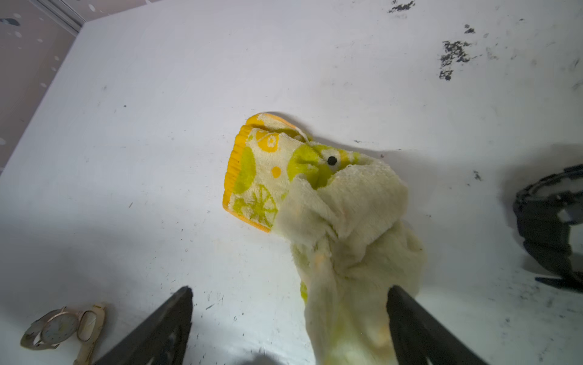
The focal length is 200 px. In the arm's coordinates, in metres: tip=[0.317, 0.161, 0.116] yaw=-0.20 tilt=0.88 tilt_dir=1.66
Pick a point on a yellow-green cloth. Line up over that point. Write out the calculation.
Yellow-green cloth: pixel (331, 214)
Going straight down, the gripper lands at: (309, 289)
Error right in the picture ~ 0.016 m
Error up in the picture ~ 0.043 m
Picture right, in the arm's axes = (cos(yaw), sin(yaw)) = (cos(-0.20), sin(-0.20)) = (0.980, -0.199)
Picture up, in the arm's axes = (-sin(yaw), cos(yaw)) = (0.199, 0.980)
Move = error right * picture right + error up * picture up = 0.016 * (0.980, -0.199) + 0.043 * (0.199, 0.980) = (0.024, 0.039) m
Target = tip + move = (0.317, 0.161) + (0.024, 0.039) = (0.341, 0.200) m
Distance to move = sqrt(0.024**2 + 0.039**2) = 0.046 m
Lined up already (within 0.02 m)? 0.046 >= 0.02, so no
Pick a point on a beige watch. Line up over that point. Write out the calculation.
Beige watch: pixel (63, 328)
Going straight down, the gripper lands at: (309, 289)
Error right in the picture ~ -0.326 m
Error up in the picture ~ -0.060 m
Picture right, in the arm's axes = (cos(yaw), sin(yaw)) = (cos(-0.20), sin(-0.20)) = (0.980, -0.199)
Picture up, in the arm's axes = (-sin(yaw), cos(yaw)) = (0.199, 0.980)
Move = error right * picture right + error up * picture up = -0.326 * (0.980, -0.199) + (-0.060) * (0.199, 0.980) = (-0.331, 0.006) m
Target = tip + move = (0.317, 0.161) + (-0.331, 0.006) = (-0.014, 0.167) m
Distance to move = sqrt((-0.331)**2 + 0.006**2) = 0.331 m
Lined up already (within 0.02 m)? 0.331 >= 0.02, so no
